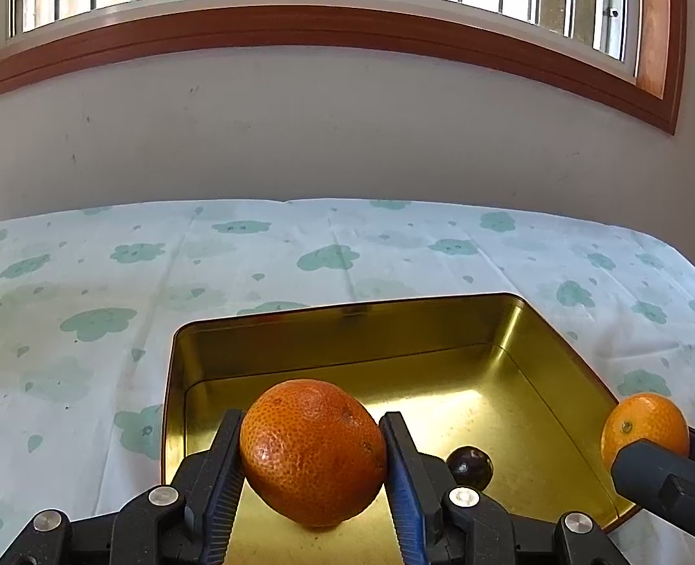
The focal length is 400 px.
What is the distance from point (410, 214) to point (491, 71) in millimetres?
317

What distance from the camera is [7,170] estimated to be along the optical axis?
528 millimetres

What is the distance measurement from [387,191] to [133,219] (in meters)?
0.41

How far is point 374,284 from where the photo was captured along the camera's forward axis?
0.37 meters

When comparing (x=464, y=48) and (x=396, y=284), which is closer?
(x=396, y=284)

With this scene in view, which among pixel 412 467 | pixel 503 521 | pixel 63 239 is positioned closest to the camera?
pixel 503 521

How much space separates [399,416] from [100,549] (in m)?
0.09

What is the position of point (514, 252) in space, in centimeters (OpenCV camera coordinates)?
(20.6, -3.9, 46.1)

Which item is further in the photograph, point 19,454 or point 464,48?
point 464,48

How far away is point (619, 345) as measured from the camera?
315 mm

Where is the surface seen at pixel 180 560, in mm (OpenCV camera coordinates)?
(-31, 53, 58)

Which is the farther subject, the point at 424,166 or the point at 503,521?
the point at 424,166

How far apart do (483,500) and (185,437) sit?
17.7 cm

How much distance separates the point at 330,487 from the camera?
3.36 inches

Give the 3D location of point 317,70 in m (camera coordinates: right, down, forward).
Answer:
(-0.039, -0.330, 0.553)

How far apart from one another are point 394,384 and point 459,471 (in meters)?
0.09

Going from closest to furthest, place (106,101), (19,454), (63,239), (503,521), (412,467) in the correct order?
(503,521) < (412,467) < (19,454) < (63,239) < (106,101)

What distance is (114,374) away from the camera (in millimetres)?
236

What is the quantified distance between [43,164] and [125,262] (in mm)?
411

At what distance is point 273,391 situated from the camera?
102 mm

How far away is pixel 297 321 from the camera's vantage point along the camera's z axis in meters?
0.24

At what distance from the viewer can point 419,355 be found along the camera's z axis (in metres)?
0.28

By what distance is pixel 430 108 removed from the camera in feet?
1.98
